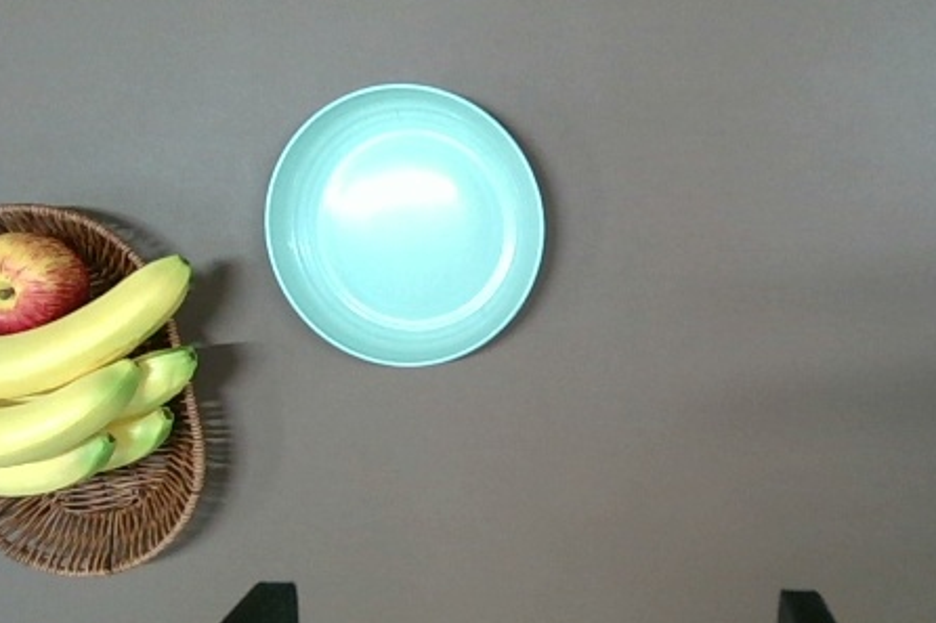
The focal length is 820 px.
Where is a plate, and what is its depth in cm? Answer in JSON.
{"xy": [403, 196], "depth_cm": 58.7}
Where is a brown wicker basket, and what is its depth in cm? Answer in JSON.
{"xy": [95, 529], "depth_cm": 62.1}
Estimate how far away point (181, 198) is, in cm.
59.5
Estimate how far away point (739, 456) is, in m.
0.619
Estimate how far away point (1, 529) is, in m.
0.605
